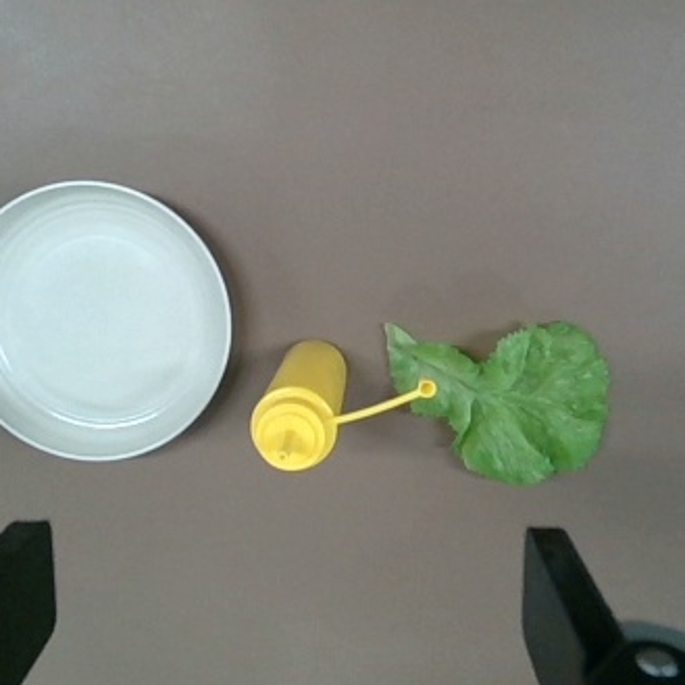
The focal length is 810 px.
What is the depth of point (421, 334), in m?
0.577
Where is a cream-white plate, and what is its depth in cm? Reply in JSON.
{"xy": [90, 317], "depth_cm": 57.8}
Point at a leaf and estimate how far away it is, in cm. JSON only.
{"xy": [525, 411], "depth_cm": 56.3}
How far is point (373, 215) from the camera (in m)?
0.569
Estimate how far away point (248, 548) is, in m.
0.599
